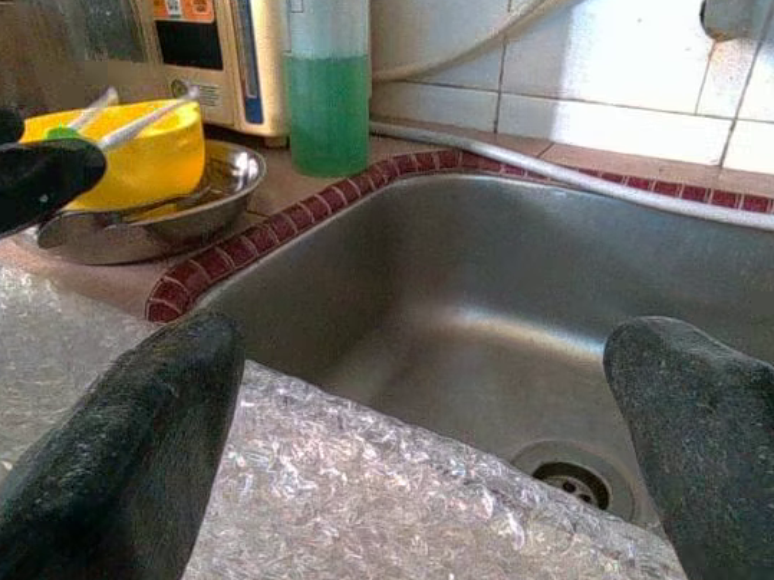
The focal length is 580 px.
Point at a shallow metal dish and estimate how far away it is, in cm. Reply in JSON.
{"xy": [122, 236], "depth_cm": 29.2}
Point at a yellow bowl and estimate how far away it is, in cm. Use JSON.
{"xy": [155, 167], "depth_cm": 31.0}
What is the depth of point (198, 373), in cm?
8.0
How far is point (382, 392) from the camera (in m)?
0.464
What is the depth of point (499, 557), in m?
0.133
